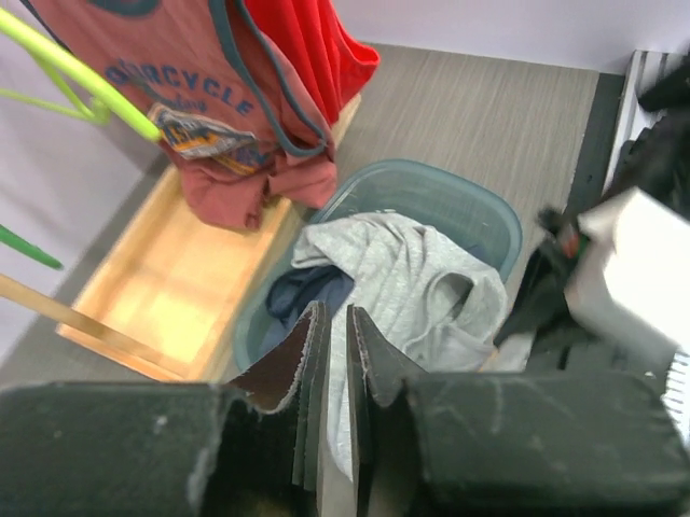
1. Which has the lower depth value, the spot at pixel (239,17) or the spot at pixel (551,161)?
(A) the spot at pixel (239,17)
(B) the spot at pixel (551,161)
(A)
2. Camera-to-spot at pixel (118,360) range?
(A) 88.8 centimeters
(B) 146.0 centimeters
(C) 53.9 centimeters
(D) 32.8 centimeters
(C)
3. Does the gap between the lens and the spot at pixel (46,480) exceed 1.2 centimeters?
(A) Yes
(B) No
(A)
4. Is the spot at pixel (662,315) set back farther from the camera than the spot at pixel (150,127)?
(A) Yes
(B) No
(B)
